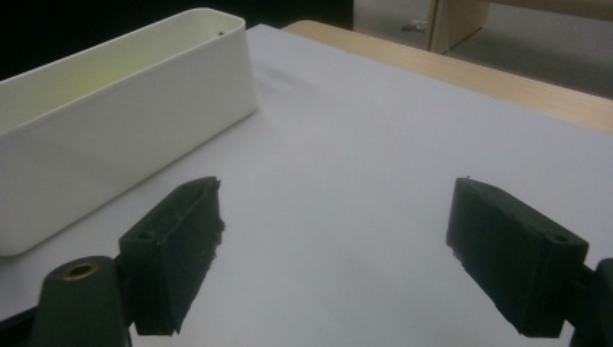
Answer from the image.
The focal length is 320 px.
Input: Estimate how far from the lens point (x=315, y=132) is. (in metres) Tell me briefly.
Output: Looking through the camera, point (x=315, y=132) is about 0.323 m away.
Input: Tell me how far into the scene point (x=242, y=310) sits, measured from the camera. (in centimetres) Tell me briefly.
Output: The estimated depth of point (x=242, y=310) from the camera is 20.4 cm.
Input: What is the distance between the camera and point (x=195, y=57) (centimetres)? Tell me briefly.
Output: The distance between the lens and point (x=195, y=57) is 27.0 cm.
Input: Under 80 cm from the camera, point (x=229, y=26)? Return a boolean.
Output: true
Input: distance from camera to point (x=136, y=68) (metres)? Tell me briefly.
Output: The depth of point (x=136, y=68) is 0.325 m.
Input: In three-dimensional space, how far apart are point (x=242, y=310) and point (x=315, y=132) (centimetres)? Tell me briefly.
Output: A string stretched from point (x=242, y=310) to point (x=315, y=132) would measure 18.5 cm.
